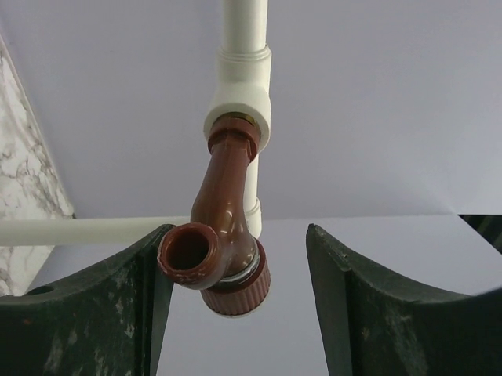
| the dark reddish-brown faucet offset from gripper (L/R) | Left 0.008 m |
